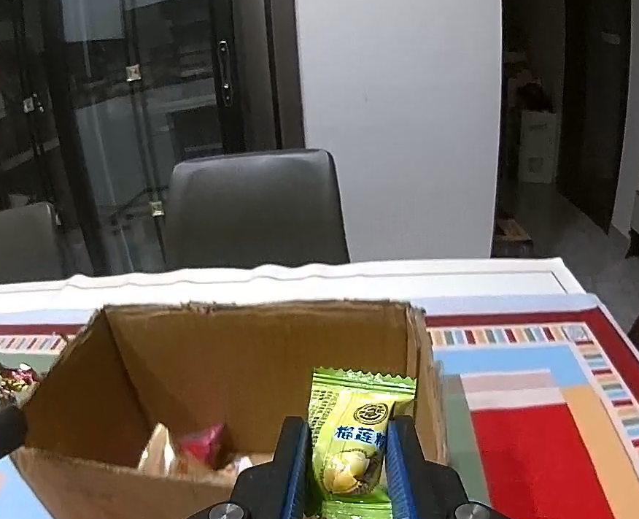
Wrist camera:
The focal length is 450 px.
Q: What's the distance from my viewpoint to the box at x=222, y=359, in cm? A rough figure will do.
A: Around 32 cm
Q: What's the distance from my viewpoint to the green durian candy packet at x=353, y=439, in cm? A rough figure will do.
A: Around 11 cm
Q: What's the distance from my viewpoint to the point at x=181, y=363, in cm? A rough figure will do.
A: Around 32 cm
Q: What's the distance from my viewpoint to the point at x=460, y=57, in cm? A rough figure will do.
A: Around 118 cm
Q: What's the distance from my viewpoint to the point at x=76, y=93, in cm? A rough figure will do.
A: Around 142 cm
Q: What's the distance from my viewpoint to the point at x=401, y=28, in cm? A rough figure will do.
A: Around 116 cm
